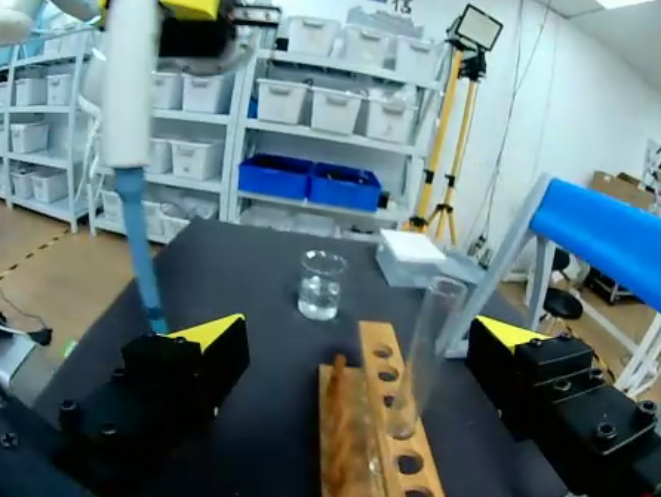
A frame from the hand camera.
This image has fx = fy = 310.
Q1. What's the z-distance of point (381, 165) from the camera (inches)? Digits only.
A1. 91.3

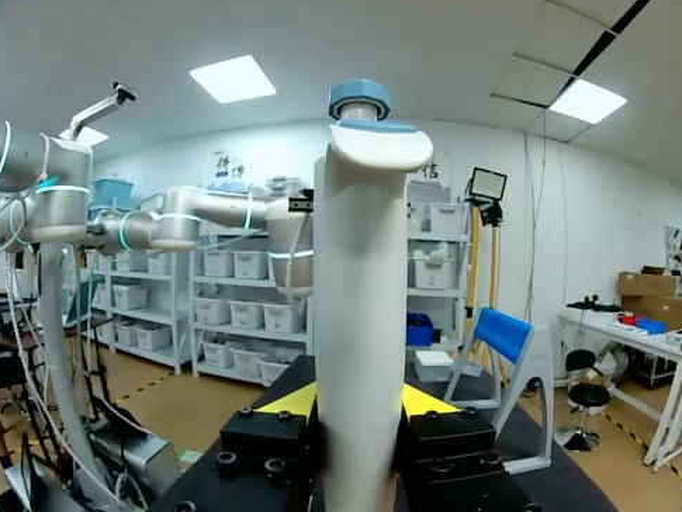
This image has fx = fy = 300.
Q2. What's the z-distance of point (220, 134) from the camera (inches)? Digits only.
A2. 121.5

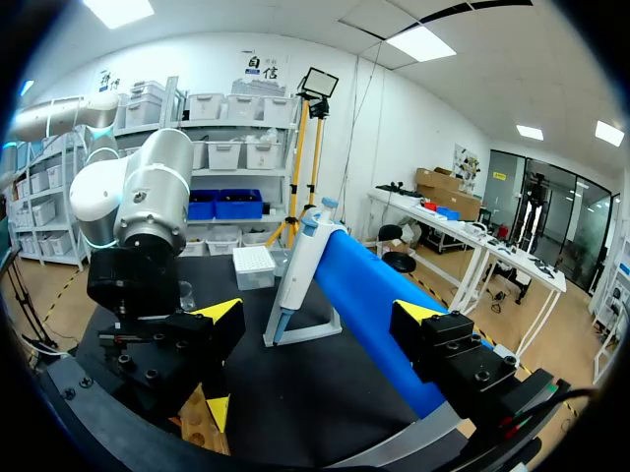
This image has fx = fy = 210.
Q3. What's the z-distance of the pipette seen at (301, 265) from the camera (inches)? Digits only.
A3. 9.1

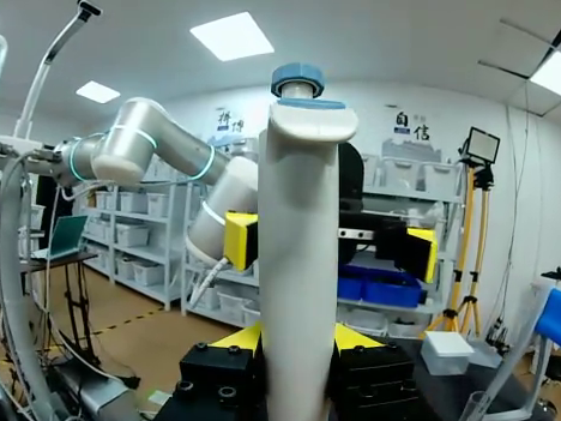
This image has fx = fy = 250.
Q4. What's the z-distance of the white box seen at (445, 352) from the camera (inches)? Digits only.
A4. 16.2

